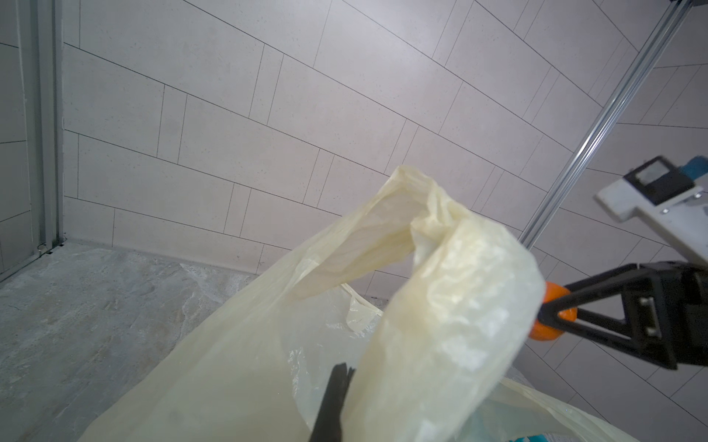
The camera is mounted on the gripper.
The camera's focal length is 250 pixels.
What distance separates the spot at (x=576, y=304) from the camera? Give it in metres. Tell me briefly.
Looks like 0.24 m.
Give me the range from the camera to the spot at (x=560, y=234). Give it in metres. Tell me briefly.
Roughly 0.76 m.
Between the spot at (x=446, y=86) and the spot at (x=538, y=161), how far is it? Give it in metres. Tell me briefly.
That's roughly 0.38 m.
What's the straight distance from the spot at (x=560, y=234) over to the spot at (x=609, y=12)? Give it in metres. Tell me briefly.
That's roughly 0.53 m.
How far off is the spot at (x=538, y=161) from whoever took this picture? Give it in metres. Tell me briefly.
Approximately 0.73 m.
